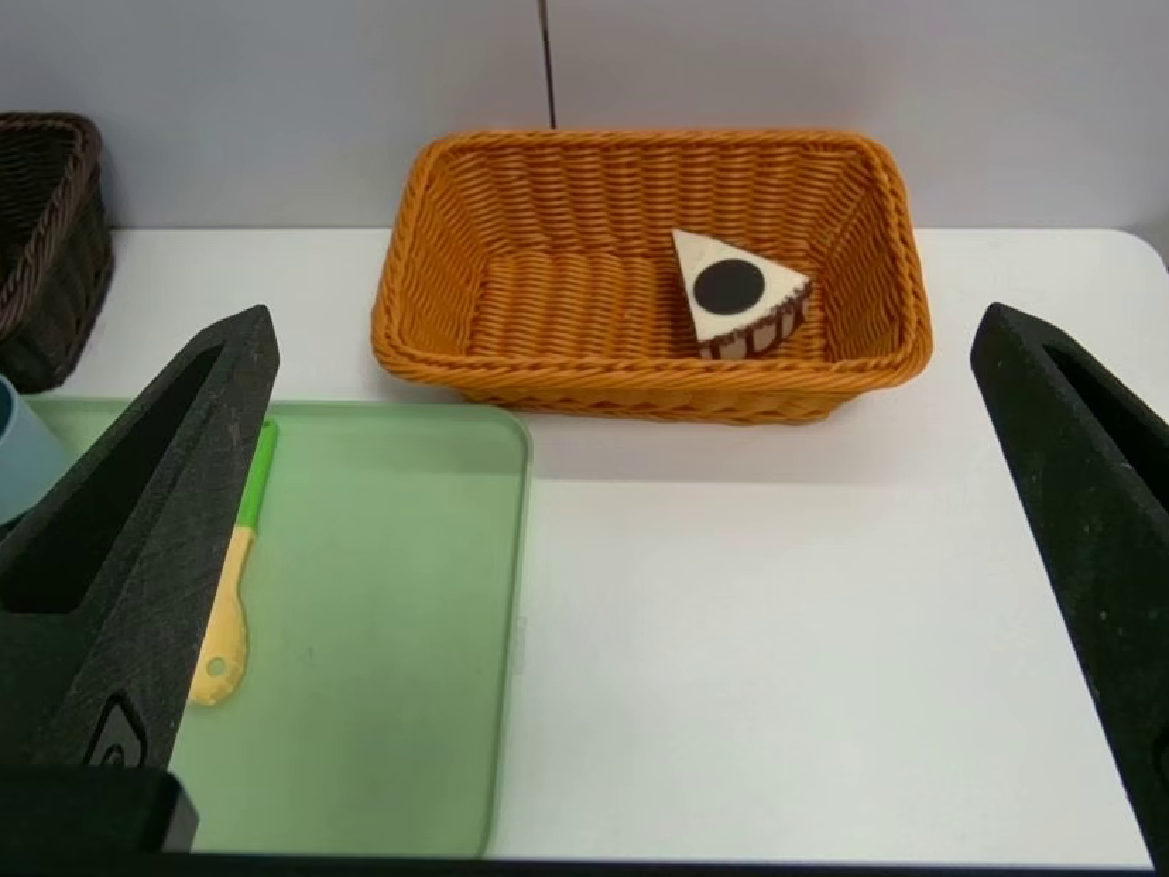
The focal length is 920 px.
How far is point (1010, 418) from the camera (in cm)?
11.1
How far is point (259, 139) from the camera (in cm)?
62.1
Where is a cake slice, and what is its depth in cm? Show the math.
Location: (744, 293)
Edges: (688, 298), (804, 275)
Apparent span = √((804 - 688)² + (298 - 275)²) = 118 px
Actual span ≈ 6.7 cm
Distance = focal length × actual span / apparent span = 920 × 6.7 / 118 = 52.2 cm
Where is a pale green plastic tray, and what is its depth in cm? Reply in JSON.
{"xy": [338, 761], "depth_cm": 44.5}
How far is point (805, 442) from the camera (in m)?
0.538
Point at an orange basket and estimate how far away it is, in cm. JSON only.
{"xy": [531, 317], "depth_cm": 60.1}
